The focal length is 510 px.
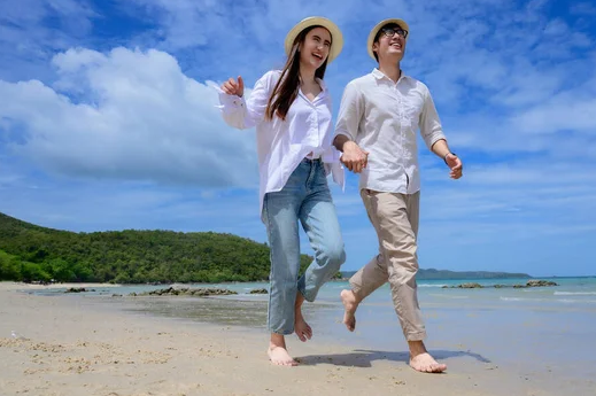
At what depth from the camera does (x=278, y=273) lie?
11.3 ft

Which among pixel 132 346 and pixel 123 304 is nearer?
pixel 132 346

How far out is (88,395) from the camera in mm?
2329

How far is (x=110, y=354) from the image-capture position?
364 centimetres

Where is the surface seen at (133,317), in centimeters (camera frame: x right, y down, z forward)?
(-262, 191, 828)

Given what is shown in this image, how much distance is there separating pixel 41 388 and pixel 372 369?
1.86 meters

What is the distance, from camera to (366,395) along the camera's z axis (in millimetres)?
2464

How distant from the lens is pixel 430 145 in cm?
395

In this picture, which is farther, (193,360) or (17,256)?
(17,256)

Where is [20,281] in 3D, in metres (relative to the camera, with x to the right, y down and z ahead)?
(-25.62, 7.72, 47.92)

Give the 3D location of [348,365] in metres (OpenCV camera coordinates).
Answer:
(0.33, 1.09, 3.36)

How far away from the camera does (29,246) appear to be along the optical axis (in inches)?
2553

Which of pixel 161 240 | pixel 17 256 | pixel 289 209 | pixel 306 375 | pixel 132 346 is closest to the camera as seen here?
pixel 306 375

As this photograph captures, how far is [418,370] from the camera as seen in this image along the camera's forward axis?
320 centimetres

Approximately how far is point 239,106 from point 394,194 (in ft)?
3.95

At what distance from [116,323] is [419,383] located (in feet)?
17.0

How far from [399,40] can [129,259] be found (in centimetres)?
6729

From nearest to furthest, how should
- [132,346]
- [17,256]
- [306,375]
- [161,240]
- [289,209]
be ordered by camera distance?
[306,375], [289,209], [132,346], [17,256], [161,240]

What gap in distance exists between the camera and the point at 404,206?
3501mm

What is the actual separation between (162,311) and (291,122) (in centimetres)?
762

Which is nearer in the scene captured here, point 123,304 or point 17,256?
point 123,304

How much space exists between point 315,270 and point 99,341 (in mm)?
2329

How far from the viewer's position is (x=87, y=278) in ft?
204
